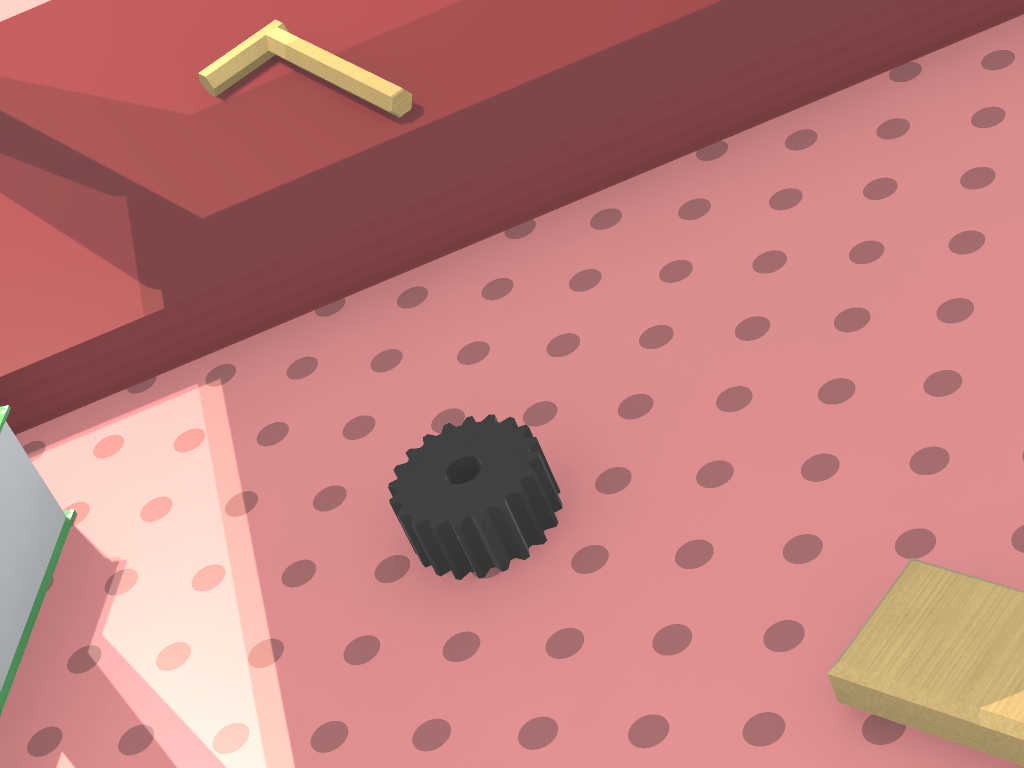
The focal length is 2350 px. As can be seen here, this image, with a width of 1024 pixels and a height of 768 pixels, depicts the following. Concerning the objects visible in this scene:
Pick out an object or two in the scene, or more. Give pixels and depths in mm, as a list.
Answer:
- gear (475, 496): 483 mm

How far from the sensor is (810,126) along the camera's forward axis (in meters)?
0.57

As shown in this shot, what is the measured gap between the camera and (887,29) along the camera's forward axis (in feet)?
1.86

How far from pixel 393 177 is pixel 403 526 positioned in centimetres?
12.1

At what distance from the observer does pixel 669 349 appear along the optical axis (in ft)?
1.71

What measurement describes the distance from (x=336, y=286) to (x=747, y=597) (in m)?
0.16

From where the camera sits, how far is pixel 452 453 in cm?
49.5

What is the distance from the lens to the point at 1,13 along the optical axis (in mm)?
762

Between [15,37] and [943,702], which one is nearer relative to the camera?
[943,702]

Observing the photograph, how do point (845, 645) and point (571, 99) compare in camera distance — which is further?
point (571, 99)

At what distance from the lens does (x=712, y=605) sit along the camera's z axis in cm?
45.9

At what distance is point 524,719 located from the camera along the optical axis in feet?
1.49

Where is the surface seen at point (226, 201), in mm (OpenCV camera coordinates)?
(-72, -46, 596)

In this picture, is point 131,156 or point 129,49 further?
point 129,49

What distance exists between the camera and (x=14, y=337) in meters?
0.58

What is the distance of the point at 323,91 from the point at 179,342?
0.09 metres

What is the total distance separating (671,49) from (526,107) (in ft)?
0.13

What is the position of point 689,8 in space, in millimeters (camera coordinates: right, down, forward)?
(45, -94, 592)
